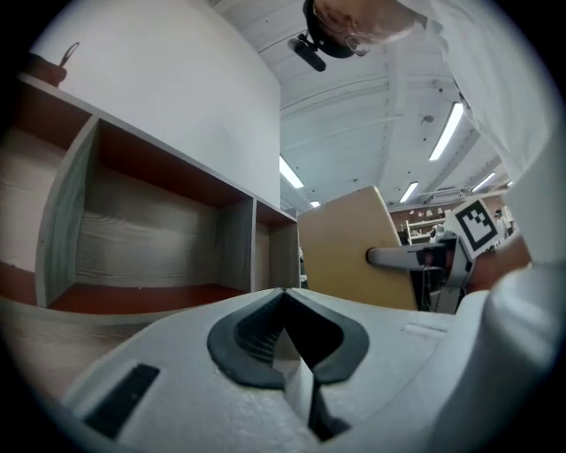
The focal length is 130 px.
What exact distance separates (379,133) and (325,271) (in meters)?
2.59

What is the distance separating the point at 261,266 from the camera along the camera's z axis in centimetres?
49.5

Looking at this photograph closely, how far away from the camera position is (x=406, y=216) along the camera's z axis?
3993 millimetres

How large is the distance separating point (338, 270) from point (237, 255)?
0.21 meters

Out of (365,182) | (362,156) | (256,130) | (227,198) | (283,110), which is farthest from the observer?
(365,182)

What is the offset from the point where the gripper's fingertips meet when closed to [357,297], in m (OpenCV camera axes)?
(0.105, 0.058, 0.064)

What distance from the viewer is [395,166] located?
2.35 meters

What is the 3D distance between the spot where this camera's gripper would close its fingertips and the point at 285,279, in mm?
420

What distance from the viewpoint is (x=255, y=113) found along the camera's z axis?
58.1cm

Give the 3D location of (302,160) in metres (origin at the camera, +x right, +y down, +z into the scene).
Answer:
(0.377, -1.249, 2.434)

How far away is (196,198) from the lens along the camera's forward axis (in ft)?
0.94

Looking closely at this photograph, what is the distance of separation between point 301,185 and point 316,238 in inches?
95.15

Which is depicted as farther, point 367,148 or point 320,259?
point 367,148

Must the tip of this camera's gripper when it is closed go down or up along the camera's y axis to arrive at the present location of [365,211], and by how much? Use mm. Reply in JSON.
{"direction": "up", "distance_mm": 76}

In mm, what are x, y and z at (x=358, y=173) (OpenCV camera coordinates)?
(1755, -1192, 2774)

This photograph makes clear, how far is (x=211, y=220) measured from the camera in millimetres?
334

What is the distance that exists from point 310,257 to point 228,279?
0.19 meters

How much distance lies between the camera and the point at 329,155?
2.27 m

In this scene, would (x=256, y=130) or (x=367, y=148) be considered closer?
(x=256, y=130)

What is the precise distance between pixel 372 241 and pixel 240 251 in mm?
255

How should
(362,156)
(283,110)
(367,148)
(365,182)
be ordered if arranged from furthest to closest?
(365,182) > (362,156) > (367,148) > (283,110)

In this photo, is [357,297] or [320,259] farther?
[320,259]

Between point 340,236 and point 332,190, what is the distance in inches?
146.27

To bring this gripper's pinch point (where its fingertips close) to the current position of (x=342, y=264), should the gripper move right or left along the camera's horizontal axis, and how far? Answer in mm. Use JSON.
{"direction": "right", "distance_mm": 88}

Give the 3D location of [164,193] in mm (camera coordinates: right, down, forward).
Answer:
(-256, -68, 227)

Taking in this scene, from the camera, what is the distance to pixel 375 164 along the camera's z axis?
93.72 inches

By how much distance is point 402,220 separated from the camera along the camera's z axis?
13.340 feet
